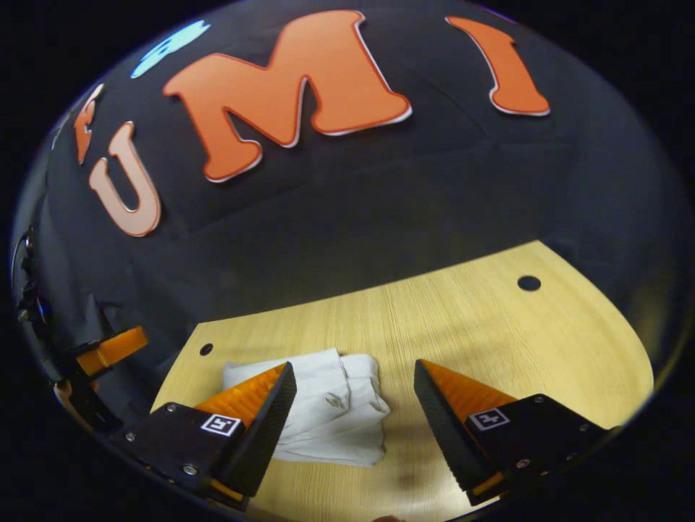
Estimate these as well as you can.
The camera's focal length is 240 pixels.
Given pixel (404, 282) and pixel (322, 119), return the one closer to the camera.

Pixel (322, 119) is the nearer one.

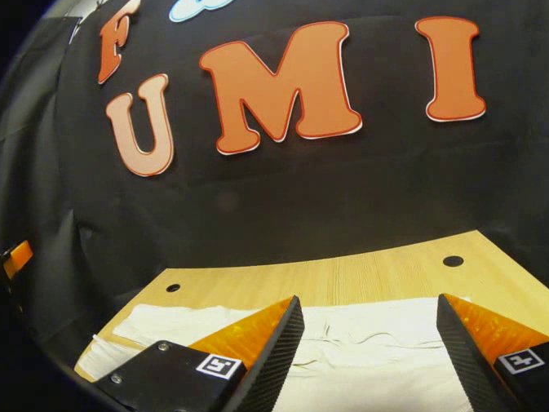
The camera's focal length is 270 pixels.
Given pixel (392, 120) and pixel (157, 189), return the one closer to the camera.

Pixel (392, 120) is the nearer one.

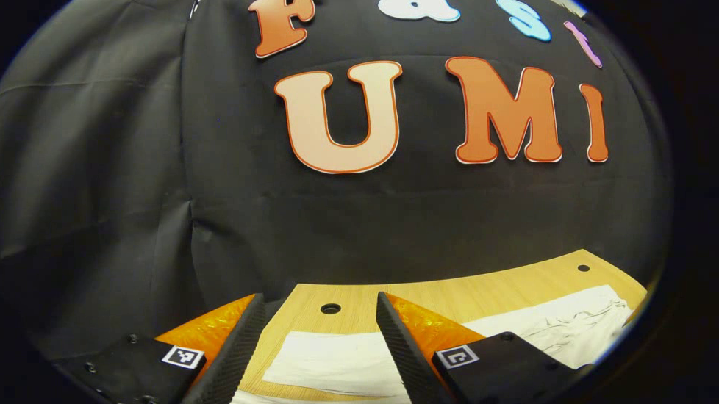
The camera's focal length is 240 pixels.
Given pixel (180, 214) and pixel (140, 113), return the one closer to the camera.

Pixel (140, 113) is the nearer one.

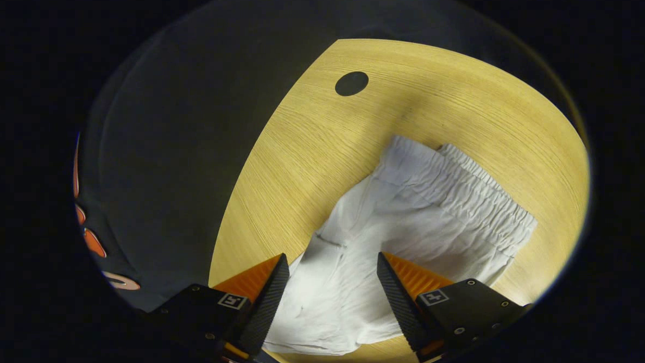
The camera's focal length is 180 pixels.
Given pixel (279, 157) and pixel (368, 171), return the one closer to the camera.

Pixel (368, 171) is the nearer one.

